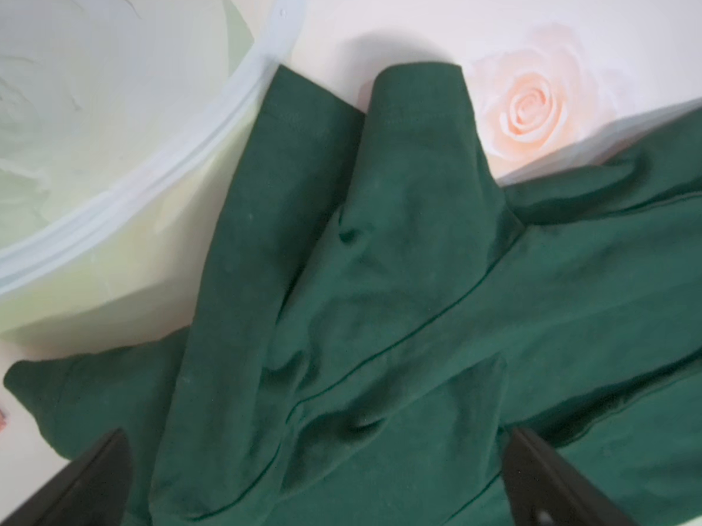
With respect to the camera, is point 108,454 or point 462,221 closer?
point 108,454

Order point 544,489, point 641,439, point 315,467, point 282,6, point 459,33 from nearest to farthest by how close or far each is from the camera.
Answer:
point 544,489
point 282,6
point 459,33
point 315,467
point 641,439

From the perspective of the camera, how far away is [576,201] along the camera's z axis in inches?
9.15

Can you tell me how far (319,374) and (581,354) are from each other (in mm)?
161

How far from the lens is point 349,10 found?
19.0cm

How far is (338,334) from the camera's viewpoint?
215 mm

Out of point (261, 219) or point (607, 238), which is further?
point (607, 238)

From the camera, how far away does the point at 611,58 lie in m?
0.227

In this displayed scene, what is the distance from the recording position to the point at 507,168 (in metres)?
0.226

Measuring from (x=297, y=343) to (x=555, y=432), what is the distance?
17.1 centimetres

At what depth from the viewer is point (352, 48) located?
19.4 cm

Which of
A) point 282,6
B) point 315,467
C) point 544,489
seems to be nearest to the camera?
point 544,489

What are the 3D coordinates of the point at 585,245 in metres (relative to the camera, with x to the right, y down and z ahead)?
(0.135, -0.011, 0.240)

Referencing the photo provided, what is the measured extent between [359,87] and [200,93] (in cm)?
8.0

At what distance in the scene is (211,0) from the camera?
0.175 metres

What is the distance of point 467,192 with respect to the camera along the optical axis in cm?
20.3

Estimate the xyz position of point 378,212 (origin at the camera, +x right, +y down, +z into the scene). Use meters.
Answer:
(0.013, -0.025, 0.199)

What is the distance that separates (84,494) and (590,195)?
0.842ft

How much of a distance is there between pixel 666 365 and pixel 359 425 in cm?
20.3

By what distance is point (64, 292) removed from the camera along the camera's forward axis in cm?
18.5

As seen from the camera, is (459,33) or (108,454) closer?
(108,454)

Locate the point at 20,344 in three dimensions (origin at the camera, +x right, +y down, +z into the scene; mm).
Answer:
(-162, 37, 185)

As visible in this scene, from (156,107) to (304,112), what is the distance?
2.80 inches
